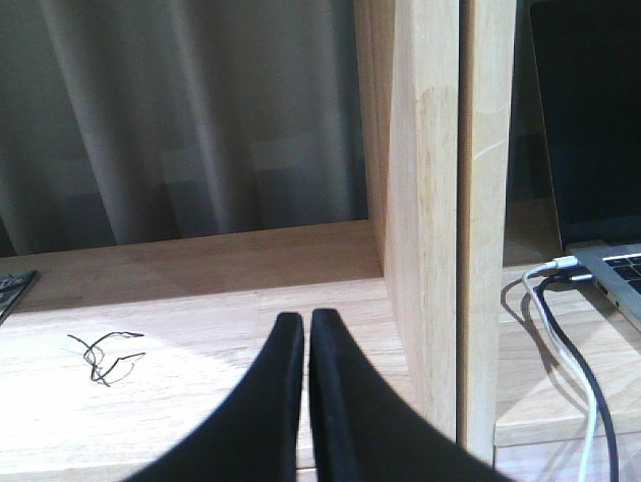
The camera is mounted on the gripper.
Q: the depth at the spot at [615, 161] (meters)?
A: Estimated at 0.453m.
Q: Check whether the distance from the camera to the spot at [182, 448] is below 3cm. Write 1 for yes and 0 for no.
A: 0
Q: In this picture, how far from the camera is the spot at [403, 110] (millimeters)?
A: The spot at [403, 110] sits about 258mm away.
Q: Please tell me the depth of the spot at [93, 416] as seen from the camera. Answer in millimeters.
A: About 341mm from the camera.
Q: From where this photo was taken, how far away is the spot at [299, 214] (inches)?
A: Around 25.2in.
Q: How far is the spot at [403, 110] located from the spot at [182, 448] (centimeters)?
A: It's about 22.2cm.
